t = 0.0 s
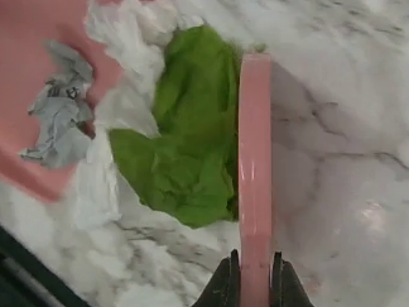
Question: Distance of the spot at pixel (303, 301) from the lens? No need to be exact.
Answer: Close to 10 cm.

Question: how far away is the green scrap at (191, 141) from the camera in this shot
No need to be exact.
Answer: Estimated at 24 cm.

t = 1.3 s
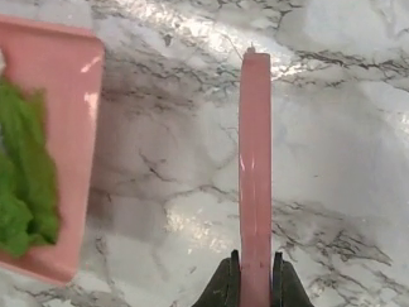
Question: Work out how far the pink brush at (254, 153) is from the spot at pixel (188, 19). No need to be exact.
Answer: 22 cm or so.

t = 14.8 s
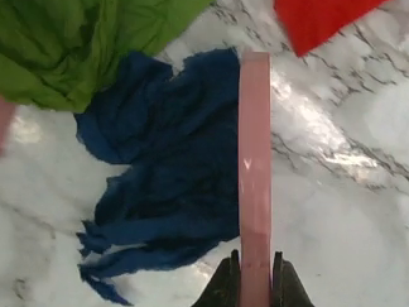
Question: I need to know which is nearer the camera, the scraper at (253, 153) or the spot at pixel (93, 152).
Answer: The scraper at (253, 153), by the look of it.

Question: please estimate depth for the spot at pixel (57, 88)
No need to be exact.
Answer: Its depth is about 24 cm.

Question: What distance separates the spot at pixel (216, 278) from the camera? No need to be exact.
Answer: Looks like 12 cm.

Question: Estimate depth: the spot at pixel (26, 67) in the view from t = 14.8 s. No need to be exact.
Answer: Somewhere near 24 cm.

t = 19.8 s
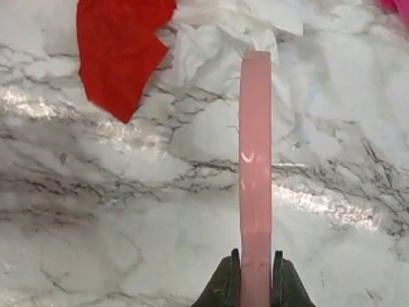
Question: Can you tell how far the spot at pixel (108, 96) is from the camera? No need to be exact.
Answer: That's 36 cm.

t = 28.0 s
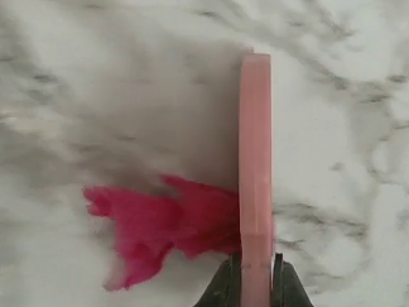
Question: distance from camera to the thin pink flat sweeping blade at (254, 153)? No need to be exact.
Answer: Estimated at 14 cm.

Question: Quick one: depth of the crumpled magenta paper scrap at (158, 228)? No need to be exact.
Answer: About 23 cm.

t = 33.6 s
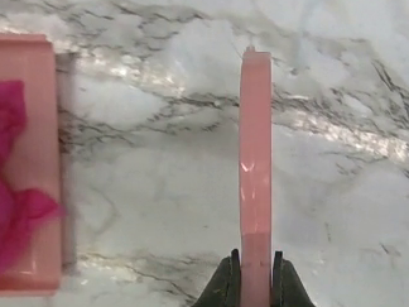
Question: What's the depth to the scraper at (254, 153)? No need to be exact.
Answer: I'd say 15 cm.

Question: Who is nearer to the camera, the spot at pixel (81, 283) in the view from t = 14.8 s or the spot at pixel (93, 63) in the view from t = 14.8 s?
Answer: The spot at pixel (93, 63) in the view from t = 14.8 s, it seems.

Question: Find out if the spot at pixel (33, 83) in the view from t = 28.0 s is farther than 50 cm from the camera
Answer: No

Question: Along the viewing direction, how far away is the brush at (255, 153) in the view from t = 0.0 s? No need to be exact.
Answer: Roughly 14 cm.

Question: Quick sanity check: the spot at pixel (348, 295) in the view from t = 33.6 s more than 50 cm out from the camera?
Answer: No

